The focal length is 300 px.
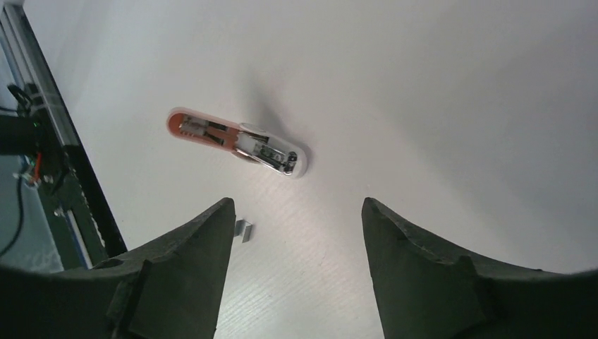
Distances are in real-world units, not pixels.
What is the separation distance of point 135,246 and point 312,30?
32.0cm

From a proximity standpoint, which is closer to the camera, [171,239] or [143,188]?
[171,239]

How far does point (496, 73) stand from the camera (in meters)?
0.177

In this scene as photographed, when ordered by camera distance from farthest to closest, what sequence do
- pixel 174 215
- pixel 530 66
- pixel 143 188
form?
pixel 143 188 → pixel 174 215 → pixel 530 66

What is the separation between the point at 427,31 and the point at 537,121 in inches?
3.37

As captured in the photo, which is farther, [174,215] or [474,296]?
[174,215]

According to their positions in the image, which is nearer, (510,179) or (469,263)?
(469,263)

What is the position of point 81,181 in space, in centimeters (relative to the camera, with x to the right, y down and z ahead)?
(-32.1, 1.8, 43.8)

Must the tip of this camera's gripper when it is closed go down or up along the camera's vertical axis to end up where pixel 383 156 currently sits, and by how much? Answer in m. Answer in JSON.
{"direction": "up", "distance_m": 0.026}

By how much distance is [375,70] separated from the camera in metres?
0.214

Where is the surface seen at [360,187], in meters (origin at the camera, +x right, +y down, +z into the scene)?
(0.043, 0.013, 0.221)

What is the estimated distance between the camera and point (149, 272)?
2.63 inches

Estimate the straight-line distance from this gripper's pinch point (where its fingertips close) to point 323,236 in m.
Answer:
0.096

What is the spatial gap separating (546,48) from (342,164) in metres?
0.137

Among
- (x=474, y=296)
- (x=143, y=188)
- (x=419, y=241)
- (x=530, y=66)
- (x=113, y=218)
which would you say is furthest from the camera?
(x=113, y=218)

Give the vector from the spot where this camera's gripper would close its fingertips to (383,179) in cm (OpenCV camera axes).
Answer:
(5.9, -1.1, 6.3)

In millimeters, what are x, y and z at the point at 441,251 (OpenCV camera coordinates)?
(39, 22, 83)

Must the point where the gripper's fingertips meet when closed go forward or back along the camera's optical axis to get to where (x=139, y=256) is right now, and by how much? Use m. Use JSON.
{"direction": "back", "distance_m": 0.070}

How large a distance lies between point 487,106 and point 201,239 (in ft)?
0.577

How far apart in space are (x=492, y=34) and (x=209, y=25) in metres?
0.246

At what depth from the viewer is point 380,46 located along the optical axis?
21.3cm

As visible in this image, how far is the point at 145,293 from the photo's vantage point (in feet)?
0.212

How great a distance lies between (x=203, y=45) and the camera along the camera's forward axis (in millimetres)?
303

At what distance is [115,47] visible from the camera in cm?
38.8

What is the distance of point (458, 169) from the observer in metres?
0.188

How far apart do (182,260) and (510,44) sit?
0.203 m

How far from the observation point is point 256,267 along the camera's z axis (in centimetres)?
27.1
